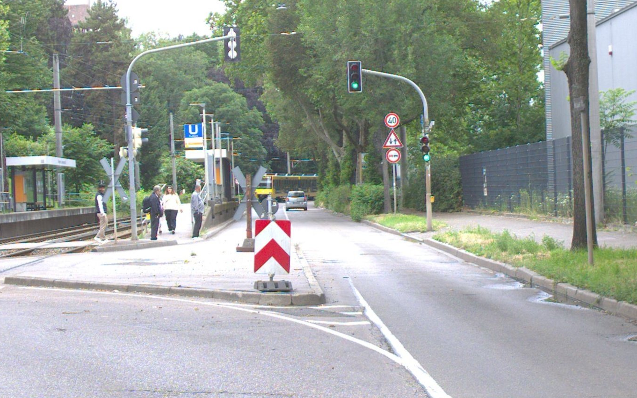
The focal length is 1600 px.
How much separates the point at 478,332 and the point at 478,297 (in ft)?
18.7

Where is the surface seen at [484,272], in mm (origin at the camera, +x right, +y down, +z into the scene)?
(3086, 1365, 29922)

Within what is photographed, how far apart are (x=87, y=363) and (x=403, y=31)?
5338 cm

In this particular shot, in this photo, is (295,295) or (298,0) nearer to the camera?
(295,295)

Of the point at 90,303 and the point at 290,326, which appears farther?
the point at 90,303

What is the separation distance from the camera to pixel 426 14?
66920 mm

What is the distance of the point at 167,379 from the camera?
42.3 ft

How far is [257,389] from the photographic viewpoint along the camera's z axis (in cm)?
1223

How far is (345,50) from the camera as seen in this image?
219 feet

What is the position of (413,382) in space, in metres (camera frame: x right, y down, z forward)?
(0.76, 1.46, 12.88)

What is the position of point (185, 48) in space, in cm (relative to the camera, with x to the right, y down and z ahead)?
(-378, -427, 4564)

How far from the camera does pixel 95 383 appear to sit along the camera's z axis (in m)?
12.5

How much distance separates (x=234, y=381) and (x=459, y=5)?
61598 millimetres

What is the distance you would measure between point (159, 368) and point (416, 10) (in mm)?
55446

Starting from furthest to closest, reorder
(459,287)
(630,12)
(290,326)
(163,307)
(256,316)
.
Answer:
1. (630,12)
2. (459,287)
3. (163,307)
4. (256,316)
5. (290,326)

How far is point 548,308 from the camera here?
70.2 feet

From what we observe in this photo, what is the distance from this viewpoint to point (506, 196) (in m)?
65.7

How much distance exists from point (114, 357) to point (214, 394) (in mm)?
2793

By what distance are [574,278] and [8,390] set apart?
45.6 feet

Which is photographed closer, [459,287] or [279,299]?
[279,299]

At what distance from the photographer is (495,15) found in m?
74.5

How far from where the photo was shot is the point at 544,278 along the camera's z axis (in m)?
26.4

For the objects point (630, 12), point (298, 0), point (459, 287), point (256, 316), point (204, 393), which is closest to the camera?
point (204, 393)
